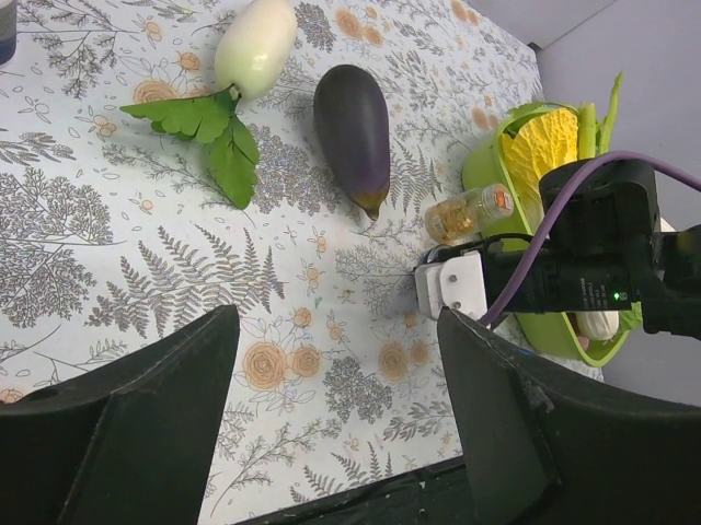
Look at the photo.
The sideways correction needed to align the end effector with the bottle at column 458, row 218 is 14 centimetres to the right.
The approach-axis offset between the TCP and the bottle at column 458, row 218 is 28 centimetres.
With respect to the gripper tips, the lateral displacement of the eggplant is 1 centimetre to the right.
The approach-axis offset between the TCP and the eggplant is 29 centimetres.
